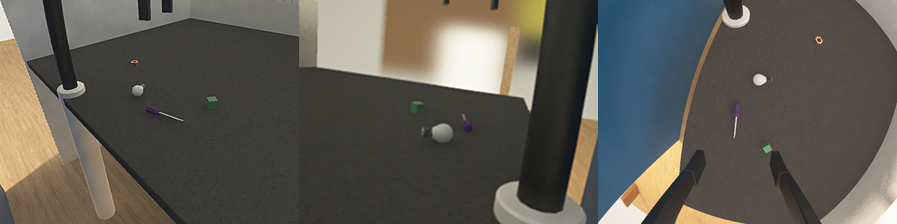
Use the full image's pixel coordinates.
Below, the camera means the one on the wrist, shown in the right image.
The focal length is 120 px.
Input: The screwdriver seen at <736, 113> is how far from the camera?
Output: approx. 37.9 cm
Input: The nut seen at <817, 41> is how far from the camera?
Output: approx. 32.0 cm
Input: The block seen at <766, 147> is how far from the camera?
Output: approx. 39.7 cm
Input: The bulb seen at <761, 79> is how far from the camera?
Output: approx. 33.8 cm
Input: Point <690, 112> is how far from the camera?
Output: approx. 40.0 cm
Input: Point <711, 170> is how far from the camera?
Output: approx. 45.8 cm
